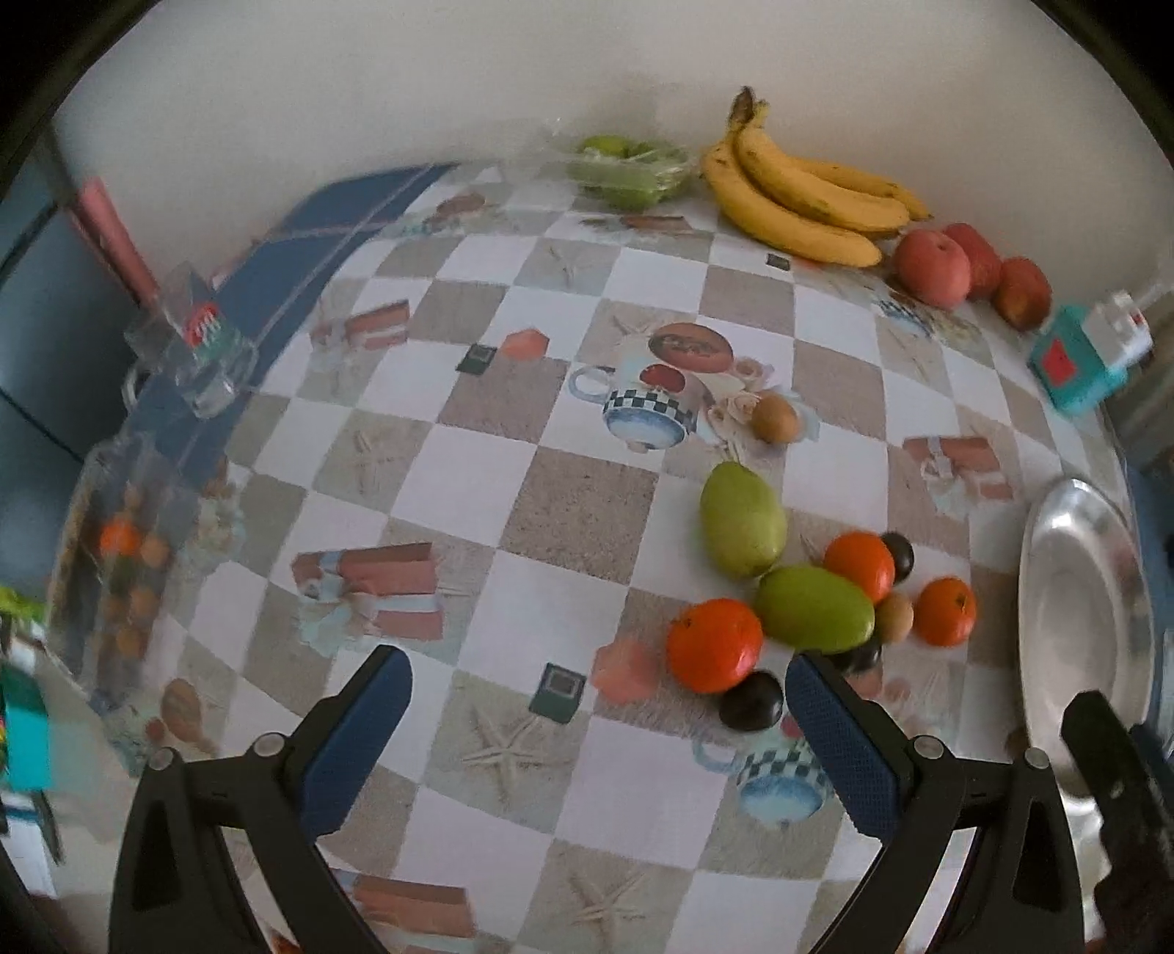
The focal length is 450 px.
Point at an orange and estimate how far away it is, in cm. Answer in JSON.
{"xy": [715, 641], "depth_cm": 16.0}
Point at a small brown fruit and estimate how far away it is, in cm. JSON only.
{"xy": [776, 422], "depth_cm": 21.2}
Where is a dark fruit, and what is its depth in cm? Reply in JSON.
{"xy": [752, 707], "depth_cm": 16.0}
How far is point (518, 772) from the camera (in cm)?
17.3
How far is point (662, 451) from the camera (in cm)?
23.1
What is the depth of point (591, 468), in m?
0.228
